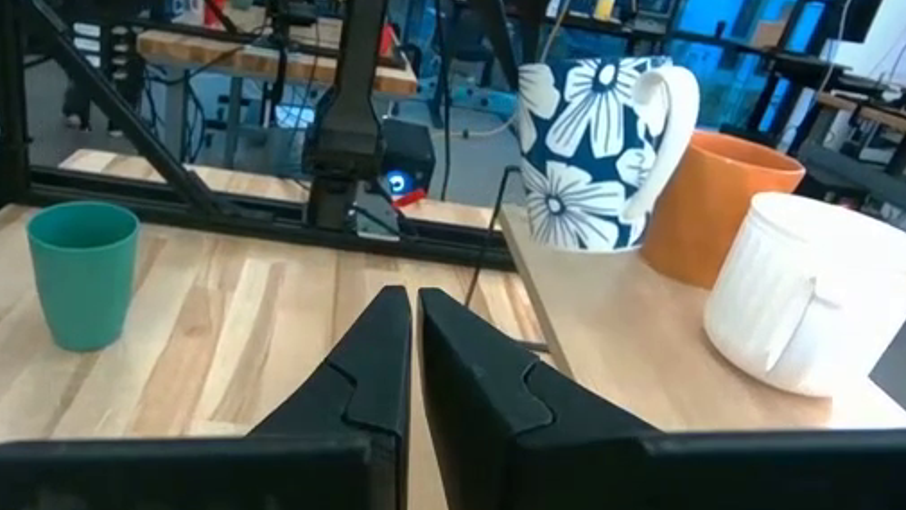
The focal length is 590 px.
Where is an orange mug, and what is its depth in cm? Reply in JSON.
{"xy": [729, 169], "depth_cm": 37.9}
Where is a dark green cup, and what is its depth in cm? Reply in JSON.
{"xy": [83, 232], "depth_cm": 47.3}
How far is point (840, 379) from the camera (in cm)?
30.1
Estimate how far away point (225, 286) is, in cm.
57.8
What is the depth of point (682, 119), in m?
0.294
